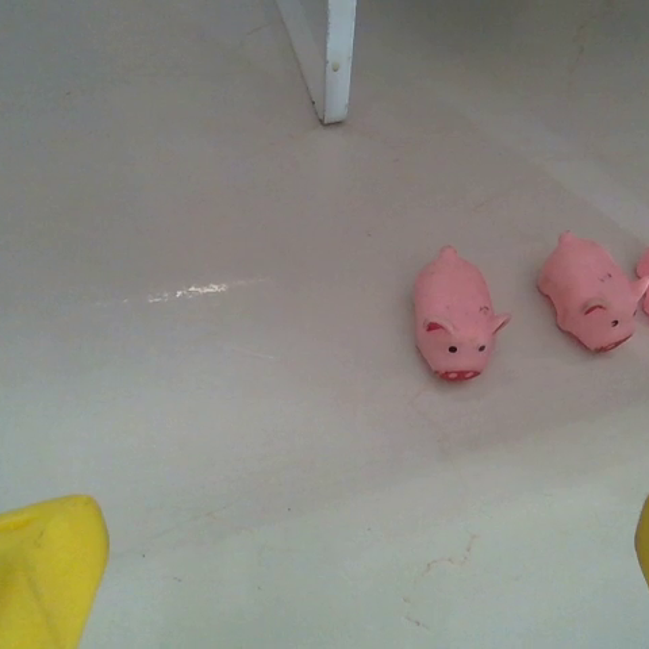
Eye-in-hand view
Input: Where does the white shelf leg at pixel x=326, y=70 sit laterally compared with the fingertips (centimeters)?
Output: left 1.8 cm
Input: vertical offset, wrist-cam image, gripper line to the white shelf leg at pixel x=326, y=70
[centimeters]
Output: up 7.1 cm
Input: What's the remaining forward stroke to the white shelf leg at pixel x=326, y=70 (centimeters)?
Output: 18.4 cm
